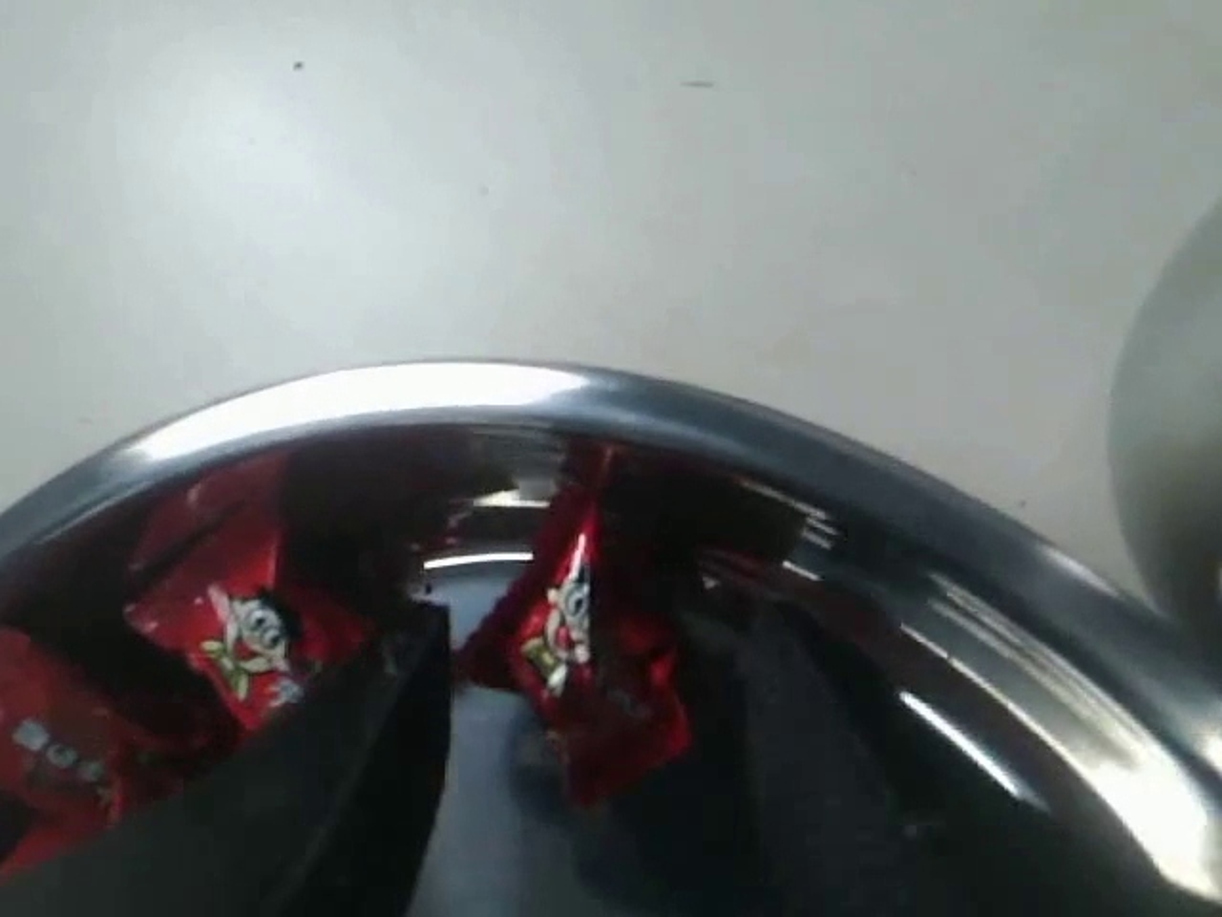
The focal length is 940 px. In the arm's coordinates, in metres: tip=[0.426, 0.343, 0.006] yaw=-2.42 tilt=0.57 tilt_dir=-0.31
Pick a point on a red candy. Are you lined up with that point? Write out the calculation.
Red candy: at (226, 610)
Where the gripper would land: (627, 659)
Error right in the picture: about -0.061 m
Error up in the picture: about 0.005 m
Picture right, in the arm's axes = (cos(yaw), sin(yaw)) = (cos(-2.42), sin(-2.42)) = (-0.751, -0.661)
Picture up, in the arm's axes = (-sin(yaw), cos(yaw)) = (0.661, -0.751)
Move = error right * picture right + error up * picture up = -0.061 * (-0.751, -0.661) + 0.005 * (0.661, -0.751) = (0.049, 0.037) m
Goal = tip + move = (0.426, 0.343) + (0.049, 0.037) = (0.475, 0.380) m
Length of the move = sqrt(0.049^2 + 0.037^2) = 0.061 m
Lined up (within 0.02 m)? 0.061 >= 0.02, so no
